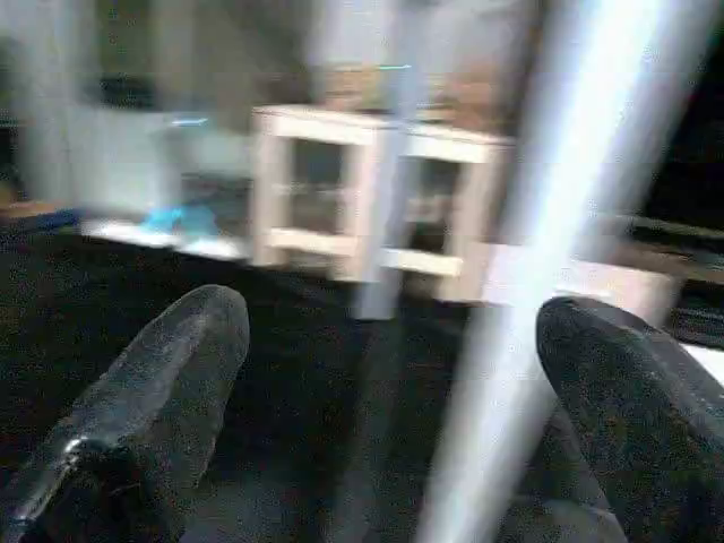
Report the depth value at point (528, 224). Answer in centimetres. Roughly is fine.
24

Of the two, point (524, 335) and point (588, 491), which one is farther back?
point (588, 491)

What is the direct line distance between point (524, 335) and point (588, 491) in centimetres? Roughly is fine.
16

